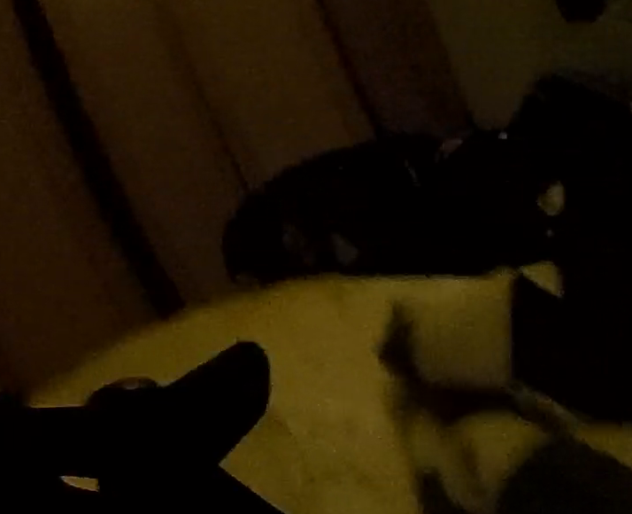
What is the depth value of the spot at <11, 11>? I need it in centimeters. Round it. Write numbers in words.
One hundred thirteen centimetres
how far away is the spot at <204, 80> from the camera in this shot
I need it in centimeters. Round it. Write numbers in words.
One hundred thirty-eight centimetres
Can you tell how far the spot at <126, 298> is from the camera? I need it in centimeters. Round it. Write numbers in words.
One hundred twenty-five centimetres
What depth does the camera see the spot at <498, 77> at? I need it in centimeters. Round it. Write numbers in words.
Two hundred thirty-seven centimetres
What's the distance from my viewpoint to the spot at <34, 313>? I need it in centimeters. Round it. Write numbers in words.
One hundred thirteen centimetres
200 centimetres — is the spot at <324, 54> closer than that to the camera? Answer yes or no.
Yes
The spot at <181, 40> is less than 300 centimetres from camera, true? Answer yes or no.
Yes
